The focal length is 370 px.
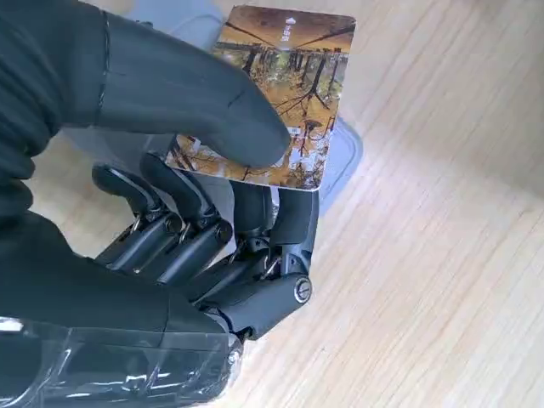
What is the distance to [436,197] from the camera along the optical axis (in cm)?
23.5

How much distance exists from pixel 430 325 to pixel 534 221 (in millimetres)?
110

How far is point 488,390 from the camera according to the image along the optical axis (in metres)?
0.274

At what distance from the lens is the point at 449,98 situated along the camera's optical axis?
0.227 metres

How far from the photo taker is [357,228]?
0.729ft

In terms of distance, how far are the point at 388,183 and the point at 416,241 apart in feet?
0.146

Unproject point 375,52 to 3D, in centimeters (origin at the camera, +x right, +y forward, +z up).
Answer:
(5.9, 20.8, 8.6)

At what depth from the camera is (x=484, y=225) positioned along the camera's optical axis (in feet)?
0.818

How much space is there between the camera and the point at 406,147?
8.85 inches

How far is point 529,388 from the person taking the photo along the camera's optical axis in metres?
0.288

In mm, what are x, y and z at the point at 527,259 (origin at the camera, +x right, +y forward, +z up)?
(190, 265, -41)

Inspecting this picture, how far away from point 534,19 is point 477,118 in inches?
2.97

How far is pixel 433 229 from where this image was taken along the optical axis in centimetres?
23.8

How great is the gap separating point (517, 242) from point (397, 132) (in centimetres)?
13.0

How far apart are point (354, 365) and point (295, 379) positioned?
4.0cm

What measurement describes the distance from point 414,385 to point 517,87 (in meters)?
0.214

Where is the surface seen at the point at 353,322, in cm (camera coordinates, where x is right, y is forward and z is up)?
(5.1, 22.9, -7.5)

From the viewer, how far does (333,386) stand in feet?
0.755
